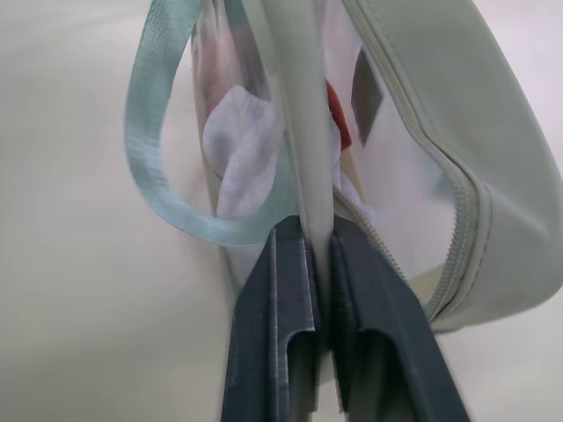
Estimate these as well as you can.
What's the length of the vector from the pouch at (414, 132) to the surface at (366, 239)?
[1] 9.6 cm [2] 1.4 cm [3] 5.1 cm [4] 2.7 cm
-> 3
What's the length of the vector from the surface at (182, 21) to the surface at (458, 123)?
[1] 2.6 cm [2] 5.5 cm [3] 11.3 cm
-> 3
What's the length of the vector from the surface at (487, 248) to the surface at (338, 269)?
[1] 4.5 cm [2] 2.3 cm
-> 1
What's the length of the vector from the surface at (281, 292) to the surface at (245, 285), in cm?
-> 0.7 cm
Tell me: the surface at (281, 292) or the surface at (458, 123), which is nearer the camera?
[1] the surface at (458, 123) [2] the surface at (281, 292)
-> 2
